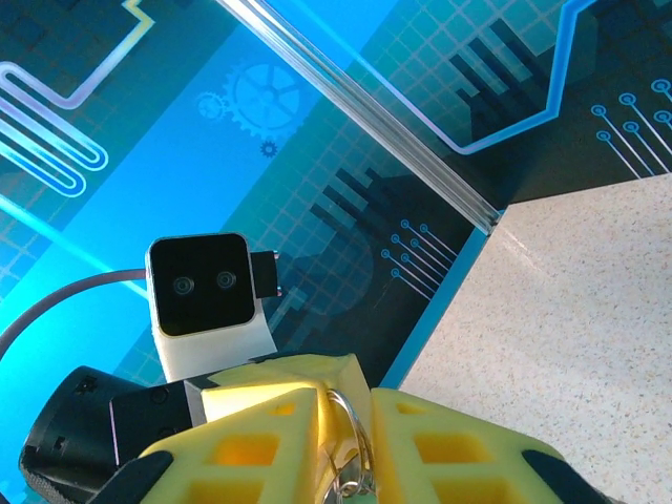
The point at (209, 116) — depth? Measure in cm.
The camera is 71.4 cm from the point at (209, 116).

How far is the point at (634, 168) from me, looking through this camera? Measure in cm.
55.3 cm or so.

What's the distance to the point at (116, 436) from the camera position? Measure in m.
Roughly 0.146 m.

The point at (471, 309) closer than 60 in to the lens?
yes

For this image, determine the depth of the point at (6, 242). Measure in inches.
Somewhere near 24.1 in.

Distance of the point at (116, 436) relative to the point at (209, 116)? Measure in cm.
That's roughly 66.3 cm.

